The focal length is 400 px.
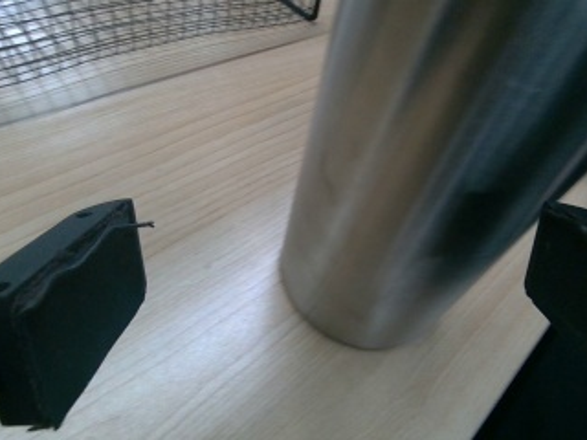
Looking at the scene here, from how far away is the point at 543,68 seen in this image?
0.083 meters

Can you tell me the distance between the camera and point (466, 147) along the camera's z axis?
0.331 ft

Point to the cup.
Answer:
[433, 173]

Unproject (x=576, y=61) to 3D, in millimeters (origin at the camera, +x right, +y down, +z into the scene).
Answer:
(60, -33, 80)

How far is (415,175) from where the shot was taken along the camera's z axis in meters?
0.113

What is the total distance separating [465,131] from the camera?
98 mm

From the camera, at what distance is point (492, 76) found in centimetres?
8.7

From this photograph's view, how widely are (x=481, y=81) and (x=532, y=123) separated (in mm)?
17

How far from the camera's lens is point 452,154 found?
0.104 meters

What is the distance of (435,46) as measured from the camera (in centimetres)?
8.9

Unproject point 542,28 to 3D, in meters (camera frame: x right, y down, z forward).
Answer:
(0.050, -0.039, 0.078)

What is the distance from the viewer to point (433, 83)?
0.309 ft
